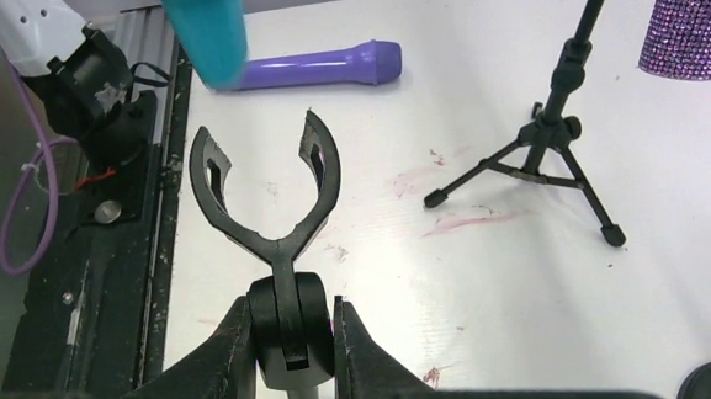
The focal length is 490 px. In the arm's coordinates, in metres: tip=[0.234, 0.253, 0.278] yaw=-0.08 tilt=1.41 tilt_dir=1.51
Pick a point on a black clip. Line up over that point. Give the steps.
Black clip: at (290, 325)
Going straight down, the gripper lands at: (300, 312)
Gap right in the picture ≈ -0.001 m
Gap up in the picture ≈ -0.010 m
Picture right, in the arm's axes = (cos(yaw), sin(yaw)) = (cos(-0.08), sin(-0.08)) = (0.997, -0.080)
Picture up, in the arm's axes = (-sin(yaw), cos(yaw)) = (0.080, 0.997)
Move = gap right * picture right + gap up * picture up = -0.001 * (0.997, -0.080) + (-0.010) * (0.080, 0.997) = (-0.002, -0.010) m
New position = tip + move = (0.234, 0.253) + (-0.002, -0.010) = (0.232, 0.243) m
Length of the move = sqrt((-0.002)^2 + (-0.010)^2) = 0.010 m
Lined up before the move (within 0.02 m)? 0.010 < 0.02, so yes
